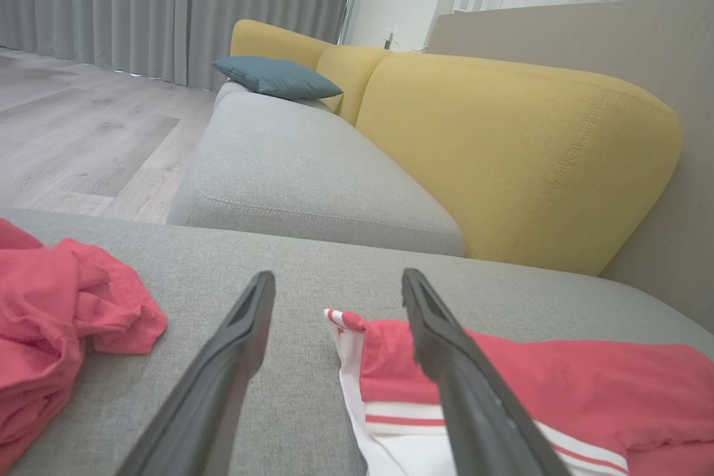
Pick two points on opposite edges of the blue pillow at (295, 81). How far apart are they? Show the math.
Actual size ~ 64.9 cm
Endpoints: (213, 63), (342, 92)
Apparent size = sqrt((342 - 213)**2 + (92 - 63)**2) = 132 px
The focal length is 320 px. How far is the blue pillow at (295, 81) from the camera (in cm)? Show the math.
Depth = focal length * actual size / apparent size = 320 * 64.9 / 132 = 157.3 cm
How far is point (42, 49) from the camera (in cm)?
268.9
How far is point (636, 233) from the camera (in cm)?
67.8
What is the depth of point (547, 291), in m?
0.416
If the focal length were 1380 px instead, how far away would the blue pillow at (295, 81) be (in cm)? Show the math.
Depth = focal length * actual size / apparent size = 1380 * 64.9 / 132 = 678.5 cm
